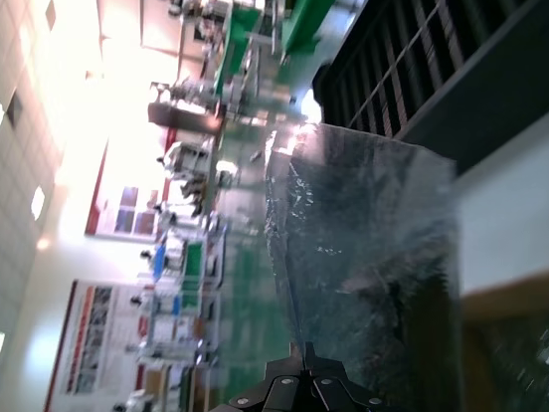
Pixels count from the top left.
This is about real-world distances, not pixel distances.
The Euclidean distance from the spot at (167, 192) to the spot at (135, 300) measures 239 cm.
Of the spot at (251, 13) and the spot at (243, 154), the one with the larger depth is the spot at (243, 154).
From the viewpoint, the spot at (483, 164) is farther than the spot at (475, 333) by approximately 8 cm.
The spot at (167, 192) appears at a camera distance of 825 cm.
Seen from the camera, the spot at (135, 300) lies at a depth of 683 cm.
